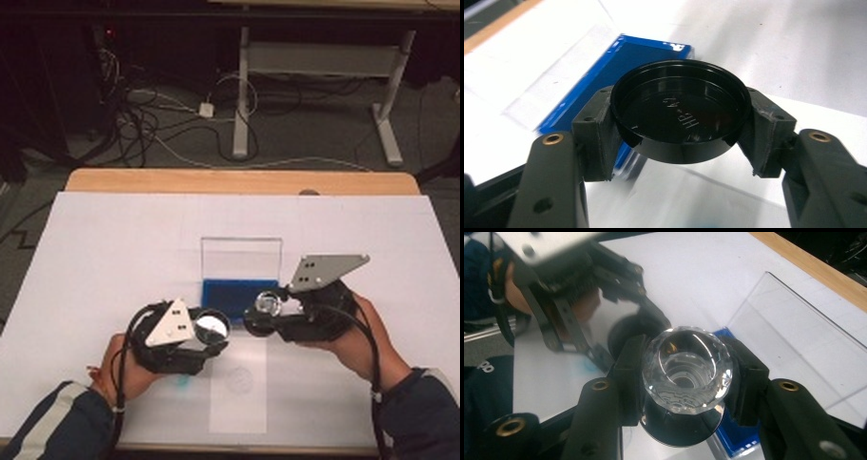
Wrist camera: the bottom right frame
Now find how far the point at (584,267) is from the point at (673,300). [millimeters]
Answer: Around 174 mm
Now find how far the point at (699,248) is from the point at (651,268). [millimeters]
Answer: Around 123 mm
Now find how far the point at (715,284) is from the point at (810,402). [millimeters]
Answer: Around 325 mm
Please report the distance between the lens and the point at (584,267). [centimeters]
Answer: Around 17.8 cm
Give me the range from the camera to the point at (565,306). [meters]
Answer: Around 0.172 m
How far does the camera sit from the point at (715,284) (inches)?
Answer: Around 14.1 in
